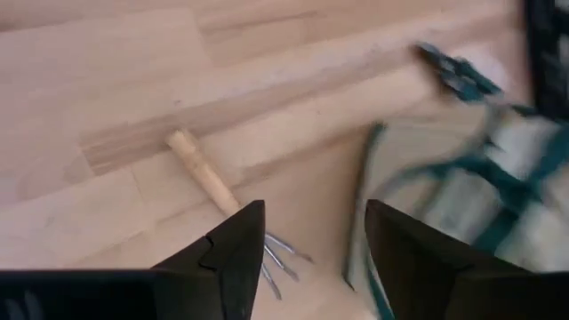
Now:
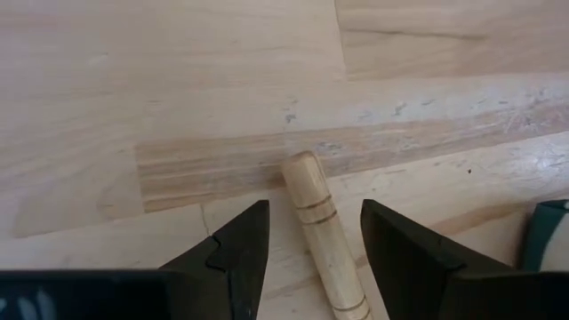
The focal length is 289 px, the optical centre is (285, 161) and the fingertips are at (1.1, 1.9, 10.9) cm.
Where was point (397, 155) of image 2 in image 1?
[262, 110]
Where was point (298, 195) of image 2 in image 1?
[178, 154]
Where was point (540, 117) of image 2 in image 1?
[375, 62]
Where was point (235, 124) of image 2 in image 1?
[139, 113]
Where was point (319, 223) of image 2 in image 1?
[195, 168]
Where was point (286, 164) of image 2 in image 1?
[166, 137]
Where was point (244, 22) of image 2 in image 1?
[129, 45]
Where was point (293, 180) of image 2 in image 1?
[173, 145]
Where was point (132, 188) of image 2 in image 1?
[83, 163]
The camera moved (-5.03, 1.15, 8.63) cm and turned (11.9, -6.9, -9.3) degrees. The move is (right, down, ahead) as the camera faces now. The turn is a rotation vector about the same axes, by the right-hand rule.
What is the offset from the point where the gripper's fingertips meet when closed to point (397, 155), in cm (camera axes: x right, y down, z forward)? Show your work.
Same point in image 1: (262, 110)
Lens distortion: small
With the camera's turn undone = (262, 110) rotated by (-11.9, 6.9, 9.3) degrees = (300, 170)
Parallax in x = 300 - 397 = -97 px
Pixels from centre = 300 - 285 = 15 px
Depth = (focal length × move right - pixels from centre × move ahead) / parallax = (289 × (-5.03) - 15 × 8.63) / (-97) = (-1453.67 - 129.45) / (-97) = -1583.12 / (-97) = 16.3 cm
Right of the camera = (x - centre x) × depth / focal length = (397 - 285) × 16.3 / 289 = 6.3 cm
Down from the camera = (y - centre y) × depth / focal length = (155 - 161) × 16.3 / 289 = -0.3 cm
Offset = (right, down, depth) - fingertips = (6.3, -0.3, 16.3) - (1.1, 1.9, 10.9) = (5.2, -2.2, 5.4) cm
If I closed now, would that point be between the fingertips? no
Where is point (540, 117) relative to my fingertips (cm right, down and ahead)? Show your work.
Same point in image 1: (375, 62)
Lens distortion: small
With the camera's turn undone = (375, 62) rotated by (-11.9, 6.9, 9.3) degrees = (420, 141)
Parallax in x = 420 - 540 = -120 px
Pixels from centre = 420 - 285 = 135 px
Depth = (focal length × move right - pixels from centre × move ahead) / parallax = (289 × (-5.03) - 135 × 8.63) / (-120) = (-1453.67 - 1165.05) / (-120) = -2618.72 / (-120) = 21.8 cm
Right of the camera ≈ 19.4 cm
Down from the camera ≈ -3.4 cm
Offset = (right, down, depth) - fingertips = (19.4, -3.4, 21.8) - (1.1, 1.9, 10.9) = (18.3, -5.3, 10.9) cm
If I closed now, would that point be between the fingertips? no
